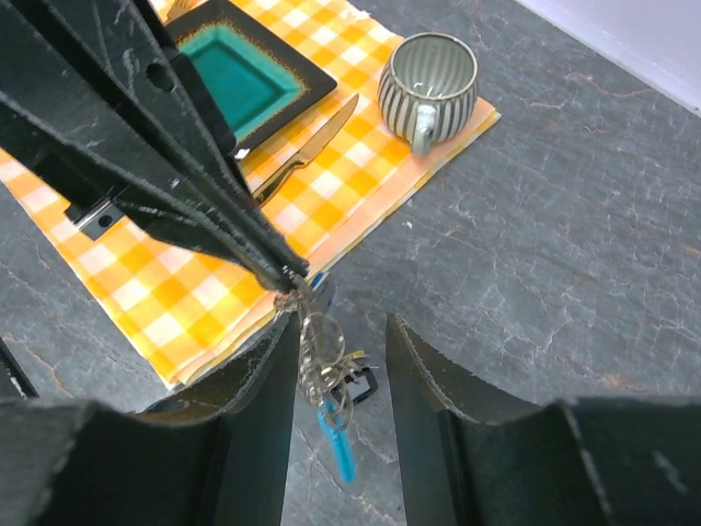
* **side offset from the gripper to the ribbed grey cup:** right by 71 mm
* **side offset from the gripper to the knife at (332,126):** left by 13 mm
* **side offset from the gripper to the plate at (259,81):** left by 97 mm
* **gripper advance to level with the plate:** 390 mm
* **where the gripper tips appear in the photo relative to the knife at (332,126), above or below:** below
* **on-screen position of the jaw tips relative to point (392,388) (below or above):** above
